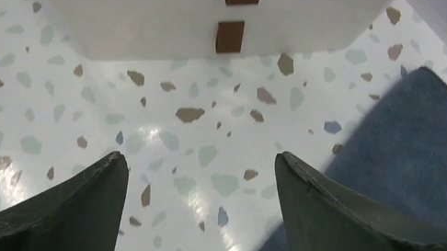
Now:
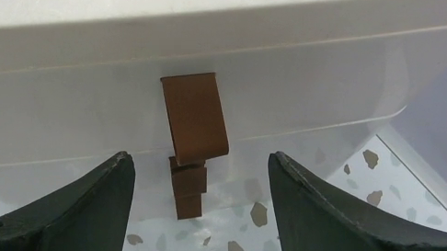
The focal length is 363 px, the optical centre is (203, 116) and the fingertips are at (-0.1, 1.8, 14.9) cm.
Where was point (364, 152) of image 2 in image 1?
[387, 9]
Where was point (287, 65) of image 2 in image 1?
out of view
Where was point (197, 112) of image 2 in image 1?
out of view
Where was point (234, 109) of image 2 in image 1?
out of view
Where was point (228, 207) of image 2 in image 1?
[256, 57]
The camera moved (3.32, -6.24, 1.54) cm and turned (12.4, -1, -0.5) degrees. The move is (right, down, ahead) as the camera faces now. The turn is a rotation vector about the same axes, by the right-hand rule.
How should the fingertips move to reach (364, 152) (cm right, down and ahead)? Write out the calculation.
Match in image 1: (387, 9)
Lens distortion: small
Corrected for the turn = (387, 9) rotated by (-12.4, 1, 0.5) degrees = (388, 91)
Shift in y = 91 - 152 = -61 px
Pixels from centre = 91 - 116 = -25 px
Depth = (focal length * move down - pixels from centre * move ahead) / shift = (363 * (-6.24) - (-25) * 1.54) / (-61) = (-2265.12 - (-38.5)) / (-61) = -2226.62 / (-61) = 36.5 cm
Right of the camera ~ 16.4 cm
Down from the camera ~ 3.6 cm
From the fingertips = (right, down, depth) - fingertips = (16.4, 3.6, 36.5) - (-0.1, 1.8, 14.9) = (16.5, 1.8, 21.6) cm
Between the fingers? no
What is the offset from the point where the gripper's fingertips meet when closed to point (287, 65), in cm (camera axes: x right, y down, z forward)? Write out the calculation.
Match in image 1: out of view, so can't triangulate
Depth ~ 13.4 cm
Right of the camera = (x - centre x) * depth / focal length = (287 - 203) * 13.4 / 363 = 3.1 cm
Down from the camera = (y - centre y) * depth / focal length = (65 - 116) * 13.4 / 363 = -1.9 cm
From the fingertips = (right, down, depth) - fingertips = (3.1, -1.9, 13.4) - (-0.1, 1.8, 14.9) = (3.2, -3.7, -1.5) cm
Between the fingers? no
